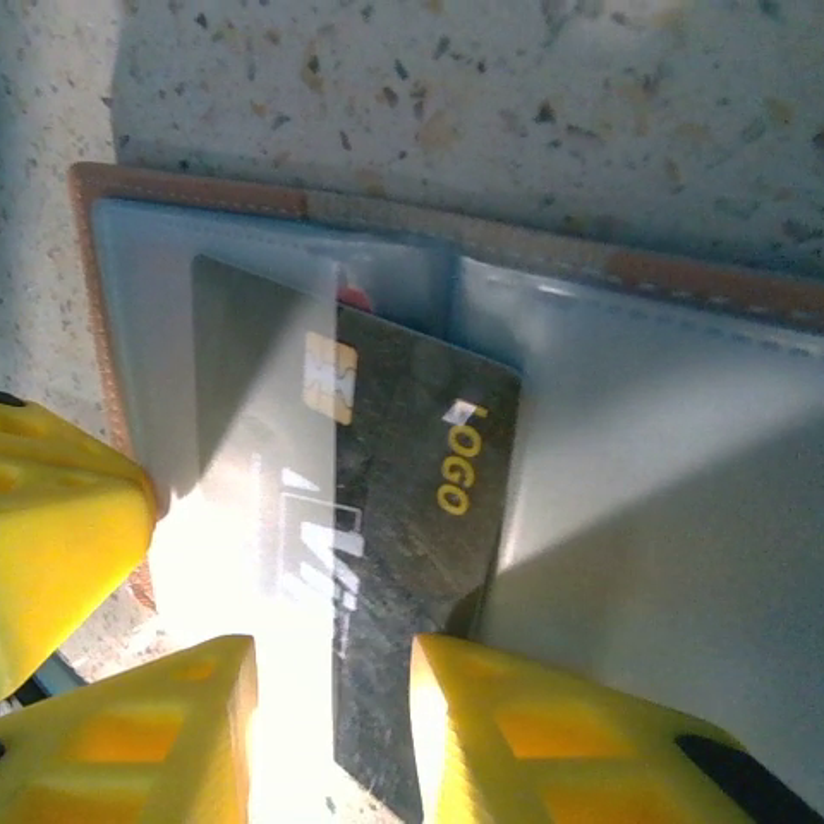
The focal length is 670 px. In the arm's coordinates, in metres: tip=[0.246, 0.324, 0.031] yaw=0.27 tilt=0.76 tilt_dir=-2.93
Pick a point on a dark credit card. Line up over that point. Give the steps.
Dark credit card: pixel (373, 428)
Spot straight below the gripper: (375, 635)
Error right in the picture ≈ 0.000 m
Error up in the picture ≈ 0.034 m
Picture right, in the arm's axes = (cos(yaw), sin(yaw)) = (cos(0.27), sin(0.27)) = (0.964, 0.267)
Picture up, in the arm's axes = (-sin(yaw), cos(yaw)) = (-0.267, 0.964)
Move = error right × picture right + error up × picture up = 0.000 × (0.964, 0.267) + 0.034 × (-0.267, 0.964) = (-0.009, 0.033) m
Target = tip + move = (0.246, 0.324) + (-0.009, 0.033) = (0.237, 0.357) m
Length of the move = √((-0.009)² + 0.033²) = 0.034 m
Already lined up (within 0.02 m)? 0.034 ≥ 0.02, so no
